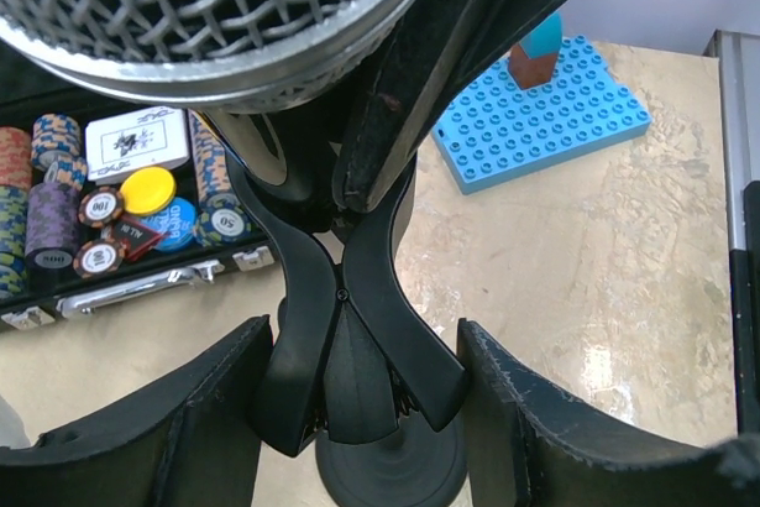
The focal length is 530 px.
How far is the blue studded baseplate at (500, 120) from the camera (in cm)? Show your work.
Real span ≈ 18.7 cm
Opposite edges: (437, 143), (614, 82)
Span in the image = √((614 − 437)² + (143 − 82)²) = 187 px
Depth = focal length × real span / span in the image = 530 × 18.7 / 187 = 53.0 cm
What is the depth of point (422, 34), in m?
0.08
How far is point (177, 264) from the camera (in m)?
0.41
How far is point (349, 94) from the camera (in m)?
0.09
